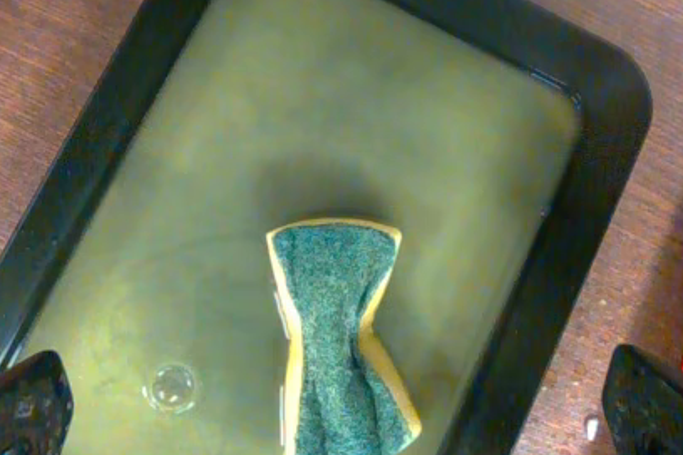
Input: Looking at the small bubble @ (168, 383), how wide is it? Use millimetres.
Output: 19 mm
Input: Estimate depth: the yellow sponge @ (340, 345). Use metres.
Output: 0.200 m
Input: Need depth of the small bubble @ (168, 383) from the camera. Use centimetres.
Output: 21.9 cm
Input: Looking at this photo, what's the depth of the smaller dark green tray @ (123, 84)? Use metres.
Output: 0.202 m
